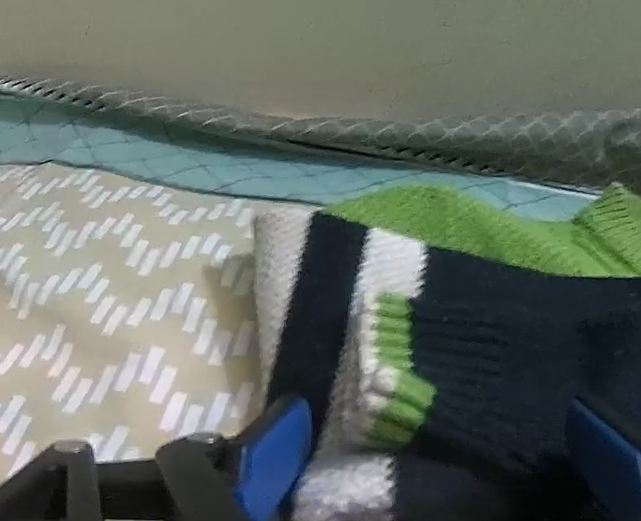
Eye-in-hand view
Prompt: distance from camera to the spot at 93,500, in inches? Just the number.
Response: 3.3

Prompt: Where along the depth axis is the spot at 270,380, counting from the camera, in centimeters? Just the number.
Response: 18.3

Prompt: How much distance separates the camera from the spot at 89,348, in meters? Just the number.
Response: 0.203

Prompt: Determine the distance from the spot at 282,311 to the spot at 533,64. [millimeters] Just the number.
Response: 230

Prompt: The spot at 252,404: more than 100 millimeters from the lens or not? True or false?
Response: true

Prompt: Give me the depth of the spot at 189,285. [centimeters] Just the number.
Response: 23.2

